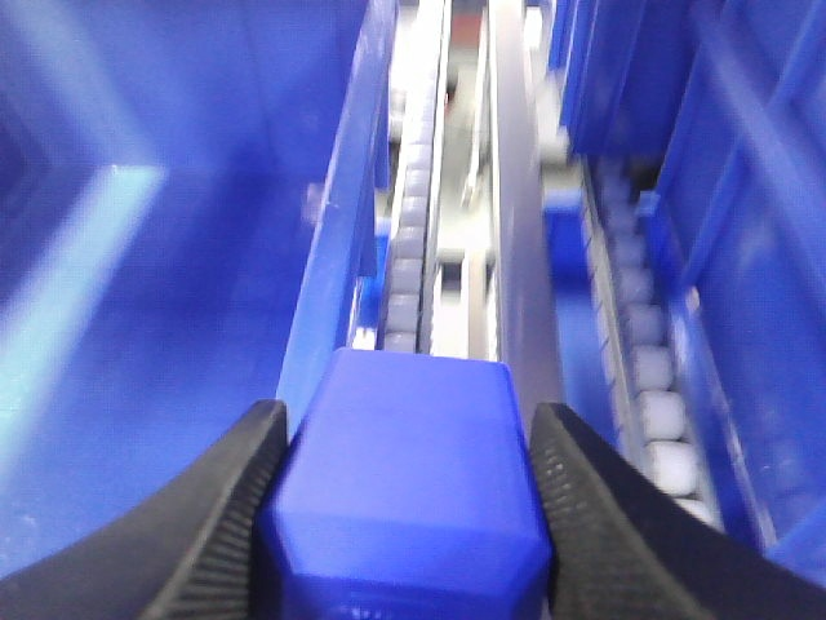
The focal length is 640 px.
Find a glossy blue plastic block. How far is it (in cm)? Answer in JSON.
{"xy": [403, 513], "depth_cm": 8.4}
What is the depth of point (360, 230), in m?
0.299
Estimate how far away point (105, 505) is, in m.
0.367
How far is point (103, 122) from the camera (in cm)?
53.1
